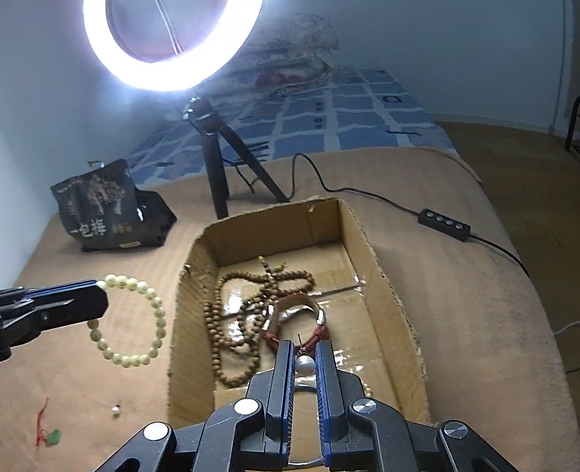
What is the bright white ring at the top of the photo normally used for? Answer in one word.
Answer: Lighting
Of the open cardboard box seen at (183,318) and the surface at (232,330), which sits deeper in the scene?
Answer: The surface at (232,330).
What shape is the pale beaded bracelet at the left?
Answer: A round loop
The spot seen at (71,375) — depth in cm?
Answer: Approx. 26.8 cm.
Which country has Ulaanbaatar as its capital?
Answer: Ulaanbaatar is the capital of Mongolia.
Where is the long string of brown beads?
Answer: The long string of brown beads is in the cardboard box.
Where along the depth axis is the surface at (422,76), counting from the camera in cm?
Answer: Approx. 127.3 cm.
